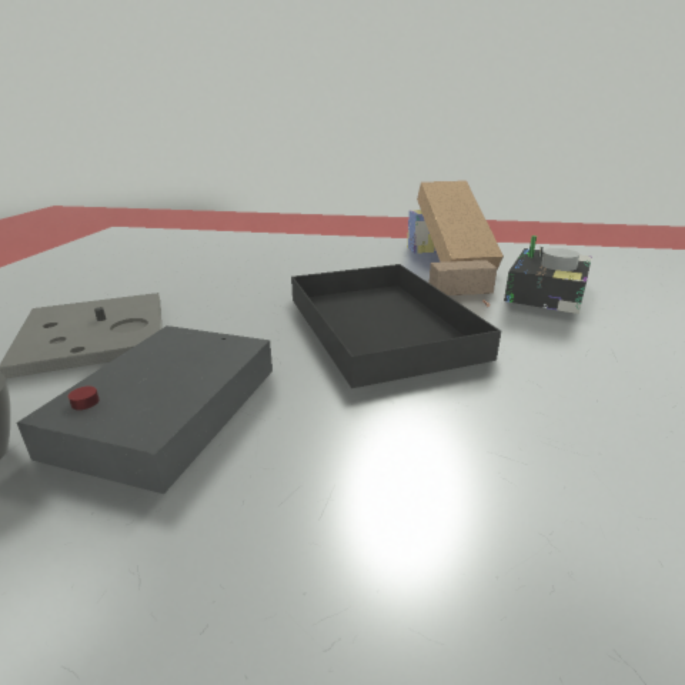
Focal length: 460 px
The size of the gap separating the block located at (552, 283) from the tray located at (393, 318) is 4 inches.
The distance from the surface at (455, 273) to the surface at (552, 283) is 5 inches.
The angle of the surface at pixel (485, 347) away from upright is 0 degrees.
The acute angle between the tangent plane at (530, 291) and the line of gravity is 0 degrees.
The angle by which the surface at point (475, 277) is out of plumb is 0 degrees.
